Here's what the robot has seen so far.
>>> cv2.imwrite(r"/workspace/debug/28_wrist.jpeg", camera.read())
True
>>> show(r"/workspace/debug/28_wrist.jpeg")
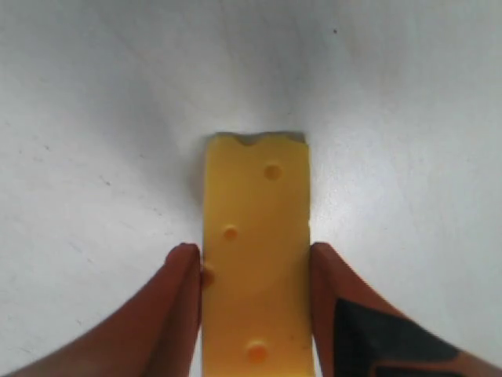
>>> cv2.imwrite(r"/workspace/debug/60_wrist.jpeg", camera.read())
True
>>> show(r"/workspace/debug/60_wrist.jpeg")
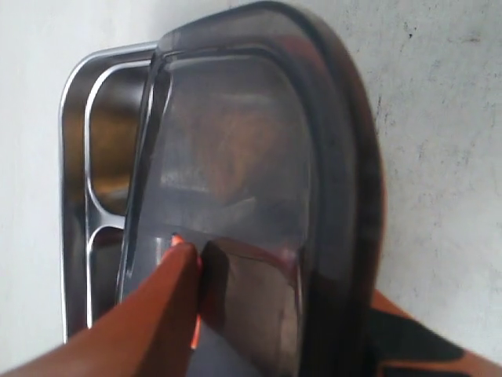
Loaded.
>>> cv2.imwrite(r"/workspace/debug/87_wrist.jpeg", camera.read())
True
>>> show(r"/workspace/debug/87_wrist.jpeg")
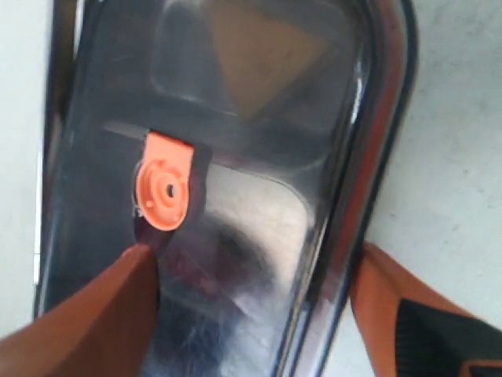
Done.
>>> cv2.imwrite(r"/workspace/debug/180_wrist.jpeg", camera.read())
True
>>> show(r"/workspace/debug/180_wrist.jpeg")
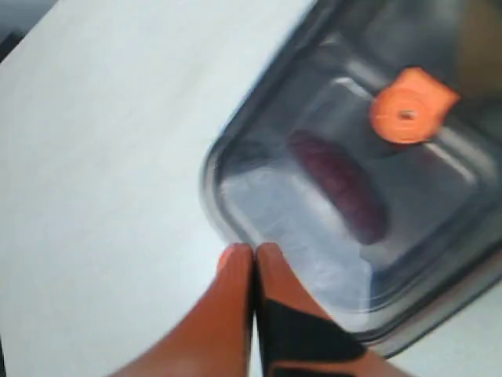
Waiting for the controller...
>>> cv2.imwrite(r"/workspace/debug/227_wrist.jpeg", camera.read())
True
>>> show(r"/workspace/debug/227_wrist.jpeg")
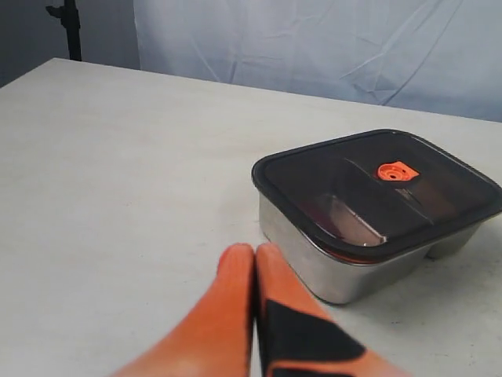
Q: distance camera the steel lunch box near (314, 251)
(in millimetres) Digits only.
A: 289
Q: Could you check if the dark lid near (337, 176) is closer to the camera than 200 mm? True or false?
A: False
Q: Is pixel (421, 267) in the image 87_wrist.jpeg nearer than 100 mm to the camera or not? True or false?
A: False
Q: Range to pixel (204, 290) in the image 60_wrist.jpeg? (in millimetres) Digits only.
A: 106
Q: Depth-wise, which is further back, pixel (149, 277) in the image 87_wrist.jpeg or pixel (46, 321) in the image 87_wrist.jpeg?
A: pixel (149, 277) in the image 87_wrist.jpeg
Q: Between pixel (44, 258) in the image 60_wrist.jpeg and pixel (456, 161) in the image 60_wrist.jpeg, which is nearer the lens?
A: pixel (456, 161) in the image 60_wrist.jpeg
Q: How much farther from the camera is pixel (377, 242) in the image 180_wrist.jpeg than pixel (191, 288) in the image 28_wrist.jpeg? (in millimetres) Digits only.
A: 171
